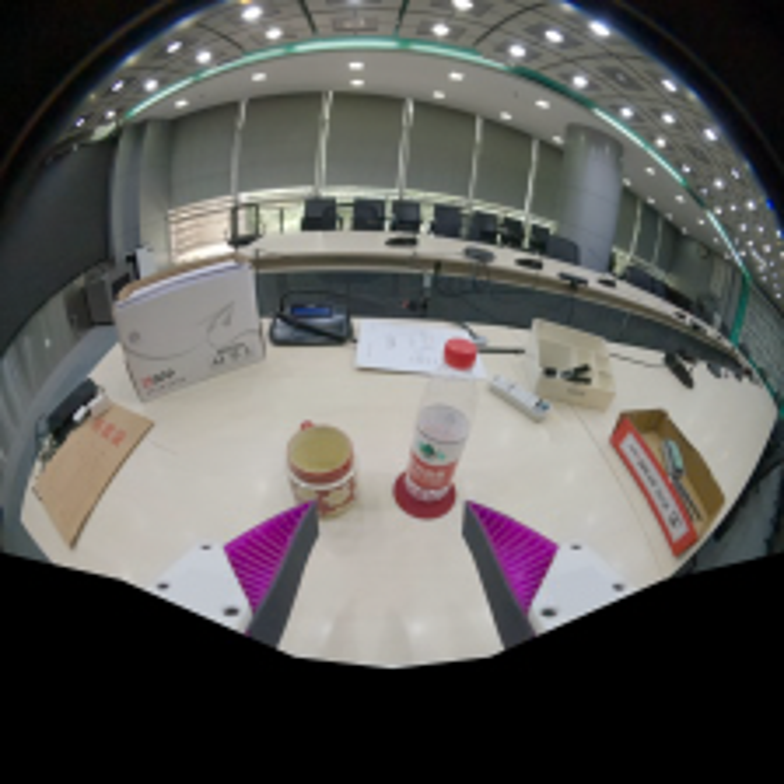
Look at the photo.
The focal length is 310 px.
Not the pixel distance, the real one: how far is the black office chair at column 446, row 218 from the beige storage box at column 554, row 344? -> approximately 450.9 centimetres
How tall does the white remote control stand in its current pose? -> approximately 2.6 centimetres
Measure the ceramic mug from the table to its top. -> approximately 9.4 centimetres
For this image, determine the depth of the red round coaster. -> approximately 41.1 centimetres
